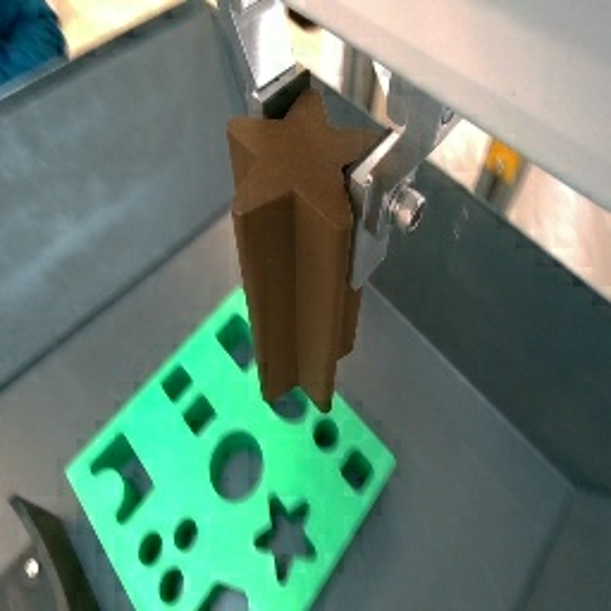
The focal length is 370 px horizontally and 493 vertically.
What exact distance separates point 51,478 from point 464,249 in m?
0.476

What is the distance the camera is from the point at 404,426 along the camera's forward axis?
1.411 feet

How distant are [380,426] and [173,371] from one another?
0.238 meters

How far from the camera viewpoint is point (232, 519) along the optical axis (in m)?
0.340

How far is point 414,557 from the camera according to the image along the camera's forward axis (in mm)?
371

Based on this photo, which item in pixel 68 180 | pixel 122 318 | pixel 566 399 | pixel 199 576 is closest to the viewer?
pixel 199 576

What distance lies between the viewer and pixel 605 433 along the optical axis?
345mm

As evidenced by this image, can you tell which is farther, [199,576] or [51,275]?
[51,275]

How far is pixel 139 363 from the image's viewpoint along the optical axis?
0.462 m

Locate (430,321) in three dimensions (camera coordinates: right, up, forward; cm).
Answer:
(16.4, -1.5, 46.0)

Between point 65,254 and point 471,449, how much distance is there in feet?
1.693

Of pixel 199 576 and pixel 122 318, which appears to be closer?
pixel 199 576

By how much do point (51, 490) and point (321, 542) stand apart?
29.2 centimetres

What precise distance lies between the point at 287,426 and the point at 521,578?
256 millimetres

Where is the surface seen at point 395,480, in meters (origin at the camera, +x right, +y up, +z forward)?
(0.105, -0.143, 0.403)

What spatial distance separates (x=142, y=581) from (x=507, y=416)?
0.398 m

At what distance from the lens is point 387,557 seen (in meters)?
0.371

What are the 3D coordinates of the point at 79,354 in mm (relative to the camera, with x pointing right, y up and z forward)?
(-276, -47, 467)

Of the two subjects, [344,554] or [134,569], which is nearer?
[134,569]

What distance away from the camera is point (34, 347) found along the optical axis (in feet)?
1.509

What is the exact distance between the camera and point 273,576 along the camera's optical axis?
320 mm

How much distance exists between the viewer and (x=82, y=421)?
429 millimetres

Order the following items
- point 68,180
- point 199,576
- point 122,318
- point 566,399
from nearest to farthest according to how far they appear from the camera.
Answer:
1. point 199,576
2. point 566,399
3. point 68,180
4. point 122,318
